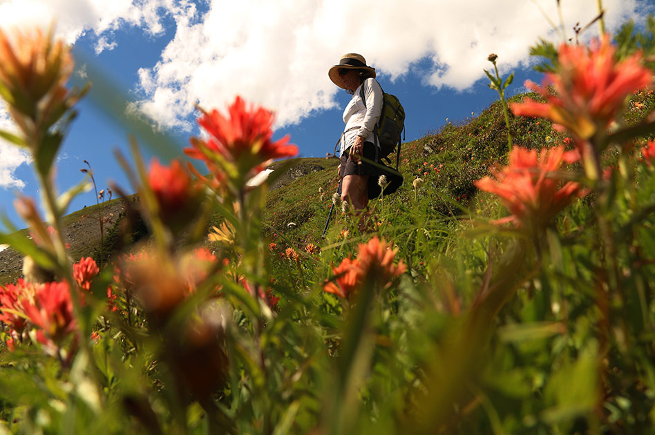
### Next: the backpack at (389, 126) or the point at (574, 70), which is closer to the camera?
point at (574, 70)

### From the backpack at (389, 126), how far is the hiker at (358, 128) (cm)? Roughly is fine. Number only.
22

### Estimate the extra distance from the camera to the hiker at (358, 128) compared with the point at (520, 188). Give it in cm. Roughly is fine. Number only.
186

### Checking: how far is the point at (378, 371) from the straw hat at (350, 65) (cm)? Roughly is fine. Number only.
242

